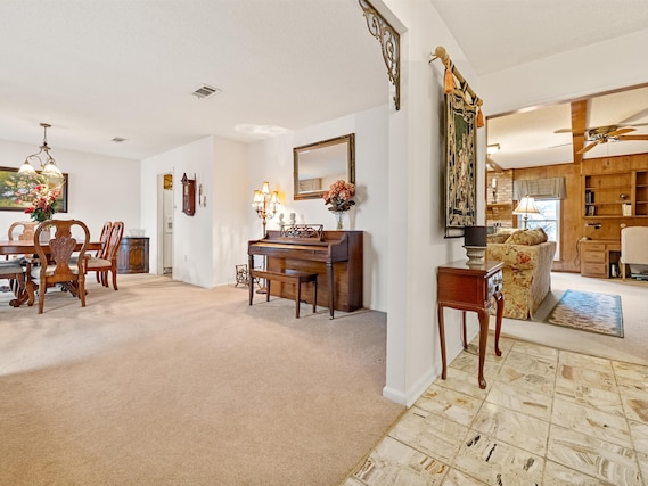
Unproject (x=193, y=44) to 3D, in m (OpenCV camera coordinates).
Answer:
(-1.04, -1.58, 2.49)

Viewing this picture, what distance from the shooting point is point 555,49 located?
243 cm

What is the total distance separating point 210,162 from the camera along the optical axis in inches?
198

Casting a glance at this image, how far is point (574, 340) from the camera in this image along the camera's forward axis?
2.66 metres

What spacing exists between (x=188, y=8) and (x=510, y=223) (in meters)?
8.03

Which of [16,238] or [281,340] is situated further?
[16,238]

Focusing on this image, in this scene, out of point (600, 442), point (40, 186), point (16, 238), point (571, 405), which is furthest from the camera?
point (16, 238)

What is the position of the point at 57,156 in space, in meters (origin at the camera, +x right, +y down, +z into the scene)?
(-4.84, -1.57, 5.73)

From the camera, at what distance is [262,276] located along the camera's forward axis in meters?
3.65

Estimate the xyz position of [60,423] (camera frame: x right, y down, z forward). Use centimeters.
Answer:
(-129, 89, 154)

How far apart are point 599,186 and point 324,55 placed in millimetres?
7275

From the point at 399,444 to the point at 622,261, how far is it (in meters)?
6.78

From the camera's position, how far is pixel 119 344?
2.59 metres

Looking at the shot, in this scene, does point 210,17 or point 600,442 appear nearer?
point 600,442

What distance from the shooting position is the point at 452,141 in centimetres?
205

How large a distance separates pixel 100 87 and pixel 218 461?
369cm

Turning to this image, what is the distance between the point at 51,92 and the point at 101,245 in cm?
203

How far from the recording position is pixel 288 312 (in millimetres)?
3601

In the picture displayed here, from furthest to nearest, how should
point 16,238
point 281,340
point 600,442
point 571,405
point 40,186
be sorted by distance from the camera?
point 16,238 > point 40,186 > point 281,340 > point 571,405 > point 600,442

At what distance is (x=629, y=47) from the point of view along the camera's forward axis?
223 cm

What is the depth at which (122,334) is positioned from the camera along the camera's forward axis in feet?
9.30

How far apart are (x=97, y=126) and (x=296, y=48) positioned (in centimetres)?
366

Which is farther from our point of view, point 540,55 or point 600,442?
point 540,55
